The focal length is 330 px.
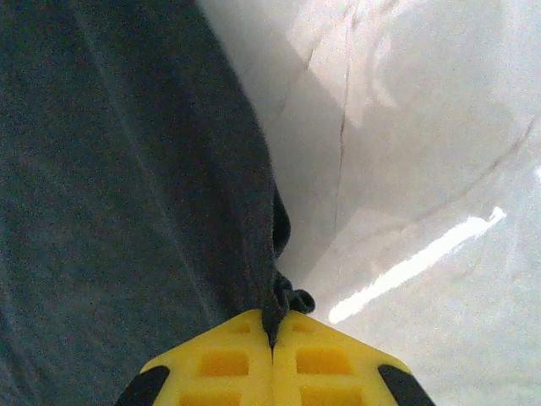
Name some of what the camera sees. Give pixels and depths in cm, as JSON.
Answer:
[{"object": "black t-shirt", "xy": [127, 169], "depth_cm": 17.0}]

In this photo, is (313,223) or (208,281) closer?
(313,223)

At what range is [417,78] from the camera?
0.102m

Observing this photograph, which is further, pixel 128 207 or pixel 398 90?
pixel 128 207

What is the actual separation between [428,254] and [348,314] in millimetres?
46

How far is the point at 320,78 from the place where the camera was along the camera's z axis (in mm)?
113

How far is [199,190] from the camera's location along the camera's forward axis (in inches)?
6.12

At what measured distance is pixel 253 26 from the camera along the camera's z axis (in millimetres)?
116

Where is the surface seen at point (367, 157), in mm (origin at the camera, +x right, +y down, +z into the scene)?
(36, -16, 117)

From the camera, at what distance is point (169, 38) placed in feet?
0.430

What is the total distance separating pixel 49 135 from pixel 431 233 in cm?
19.8

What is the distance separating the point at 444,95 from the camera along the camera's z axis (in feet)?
0.330

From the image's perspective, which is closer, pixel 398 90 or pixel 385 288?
pixel 398 90

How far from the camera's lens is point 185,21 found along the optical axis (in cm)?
12.5

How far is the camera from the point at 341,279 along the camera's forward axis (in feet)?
0.467

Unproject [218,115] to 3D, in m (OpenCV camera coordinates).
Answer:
(-0.020, -0.037, 0.137)

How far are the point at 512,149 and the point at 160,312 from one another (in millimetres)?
191

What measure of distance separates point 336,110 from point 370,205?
37 millimetres
